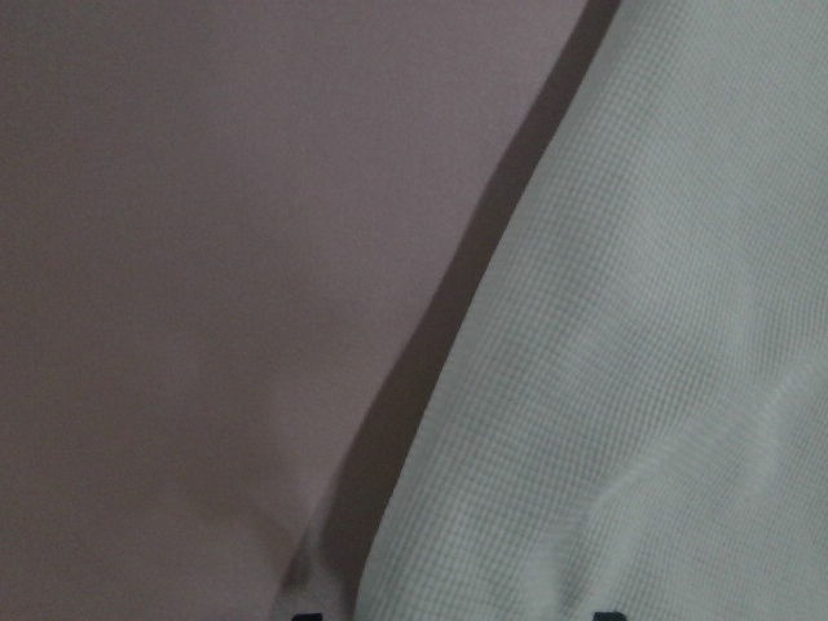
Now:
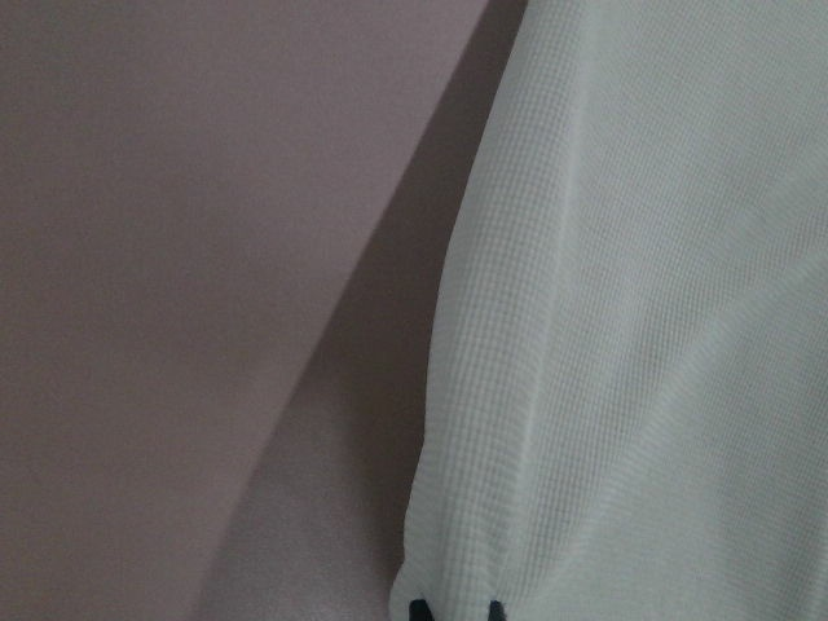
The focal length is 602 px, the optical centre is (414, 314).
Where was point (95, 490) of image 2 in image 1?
[147, 529]
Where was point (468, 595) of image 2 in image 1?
out of view
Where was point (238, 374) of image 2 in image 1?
[309, 398]
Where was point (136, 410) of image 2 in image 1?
[195, 438]
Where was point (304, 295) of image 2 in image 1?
[384, 308]
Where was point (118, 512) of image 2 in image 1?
[172, 554]
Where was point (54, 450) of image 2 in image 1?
[103, 482]
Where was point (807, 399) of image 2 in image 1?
out of view
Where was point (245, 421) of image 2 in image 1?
[315, 451]
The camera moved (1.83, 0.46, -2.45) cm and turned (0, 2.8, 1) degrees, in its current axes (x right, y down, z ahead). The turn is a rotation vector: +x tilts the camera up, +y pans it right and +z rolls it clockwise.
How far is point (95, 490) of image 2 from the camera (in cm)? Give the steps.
Match in image 1: (147, 529)
Lens distortion: small
Without the rotation = (147, 529) rotated by (0, -2.8, -1) degrees = (115, 539)
Shift in y = 539 - 490 = 49 px
Pixels from centre = 539 - 314 = 225 px
Depth = (focal length * move down - pixels from centre * move ahead) / shift = (602 * 0.46 - 225 * (-2.45)) / 49 = (276.92 - (-551.25)) / 49 = 828.17 / 49 = 16.9 cm
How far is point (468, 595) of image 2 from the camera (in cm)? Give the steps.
Match in image 1: out of view, so can't triangulate
Depth by eye ~ 14.9 cm
